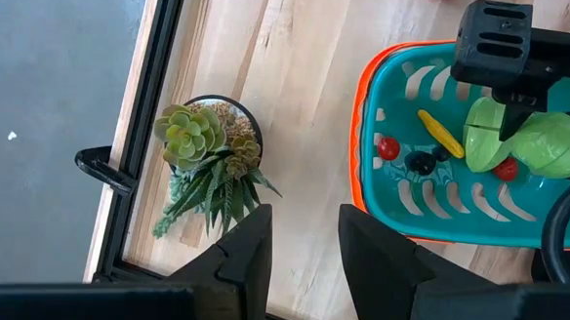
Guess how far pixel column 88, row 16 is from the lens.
125 centimeters.

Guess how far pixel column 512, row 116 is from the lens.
22 centimeters.

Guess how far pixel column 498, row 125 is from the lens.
30 centimeters.

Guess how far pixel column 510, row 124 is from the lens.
23 centimeters.

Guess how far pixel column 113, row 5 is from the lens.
123 centimeters.

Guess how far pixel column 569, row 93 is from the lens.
30 centimeters.

